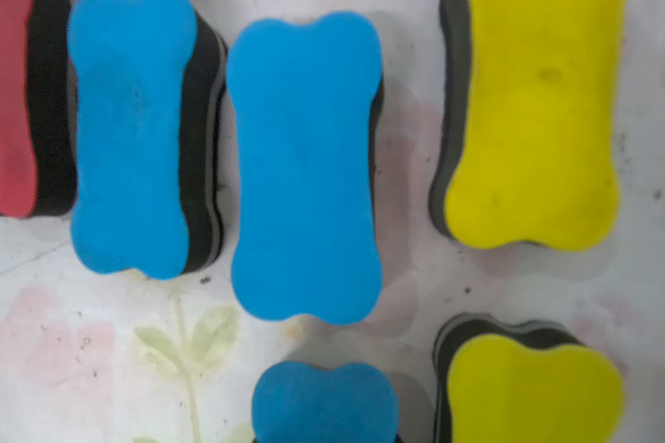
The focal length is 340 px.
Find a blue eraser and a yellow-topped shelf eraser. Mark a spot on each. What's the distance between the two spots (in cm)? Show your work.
Blue eraser: at (304, 73), depth ≈ 8.1 cm
Yellow-topped shelf eraser: at (537, 404), depth ≈ 8.1 cm
Difference across the image ≈ 9.2 cm
Depth difference = 8.1 − 8.1 = 0.0 cm
Distance = √(difference across the image² + depth difference²) = √(9.2² + 0.0²) = 9.2 cm
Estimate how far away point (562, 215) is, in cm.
7.5
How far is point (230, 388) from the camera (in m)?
0.113
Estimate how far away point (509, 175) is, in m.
0.076
